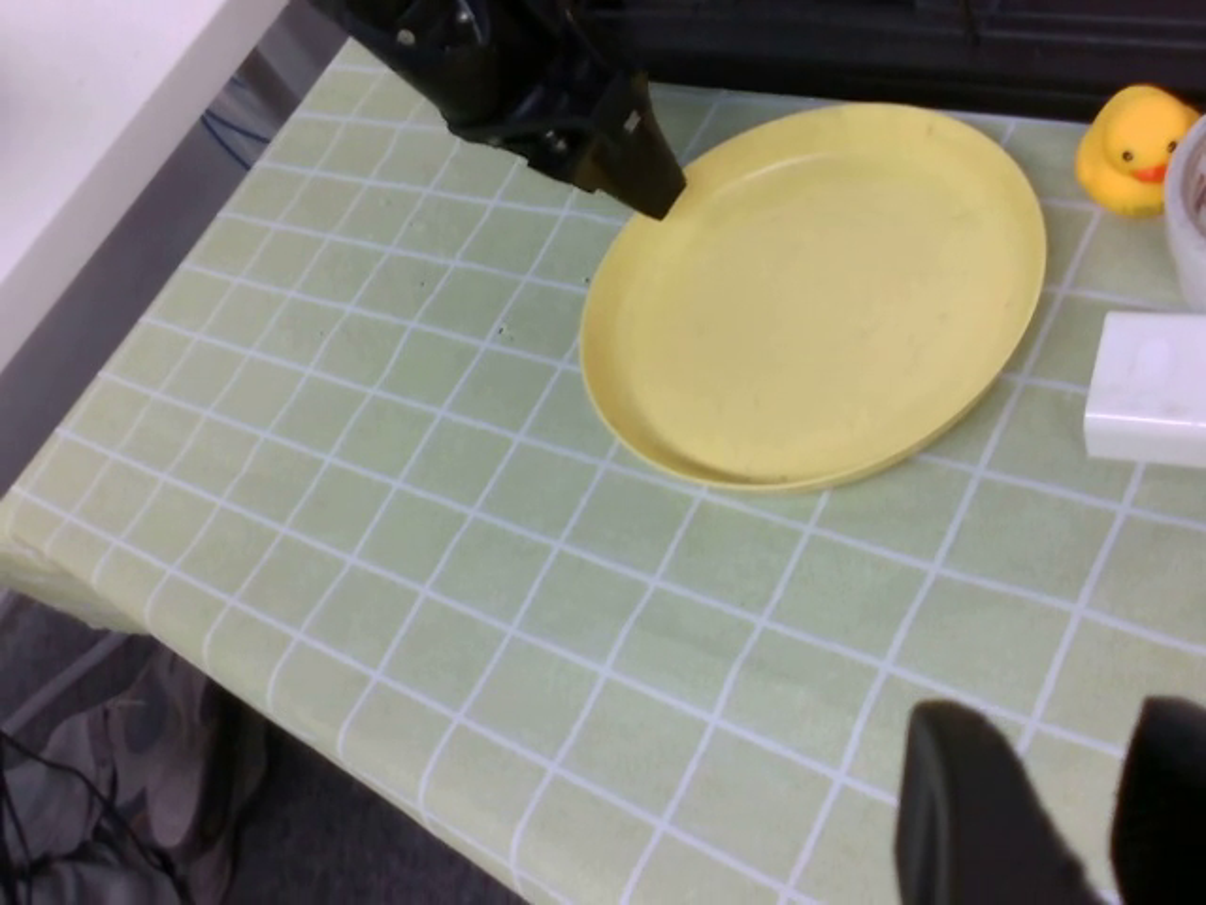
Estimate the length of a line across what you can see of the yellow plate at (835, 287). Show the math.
Actual size ≈ 18.2 cm
Edges: (642, 457), (990, 142)
Size in pixels = √((990 − 642)² + (457 − 142)²) = 469 px
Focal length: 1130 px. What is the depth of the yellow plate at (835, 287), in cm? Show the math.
Distance from the camera = focal length × actual size / size in pixels = 1130 × 18.2 / 469 = 43.9 cm
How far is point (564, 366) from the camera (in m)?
0.503
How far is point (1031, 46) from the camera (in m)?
0.438
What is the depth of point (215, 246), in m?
0.676
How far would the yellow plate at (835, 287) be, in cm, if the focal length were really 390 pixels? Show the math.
Distance from the camera = focal length × actual size / size in pixels = 390 × 18.2 / 469 = 15.1 cm
